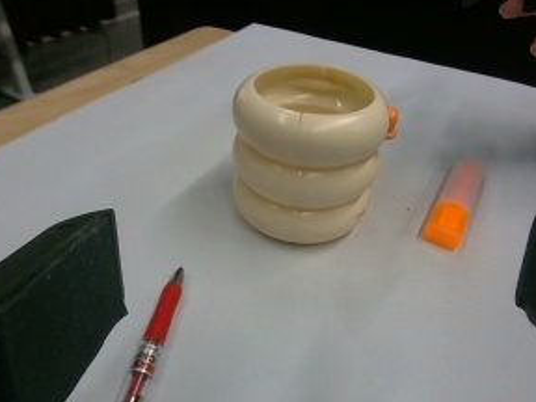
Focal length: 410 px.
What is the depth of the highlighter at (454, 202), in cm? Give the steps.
Physical size ≈ 3.1 cm
Endpoints: (437, 194), (474, 212)
Size in the image = √((474 − 437)² + (212 − 194)²) = 41 px
Depth = focal length × physical size / size in the image = 410 × 3.1 / 41 = 31.0 cm
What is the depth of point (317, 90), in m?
0.295
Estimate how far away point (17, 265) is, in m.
0.061
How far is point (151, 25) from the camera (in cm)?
147.7
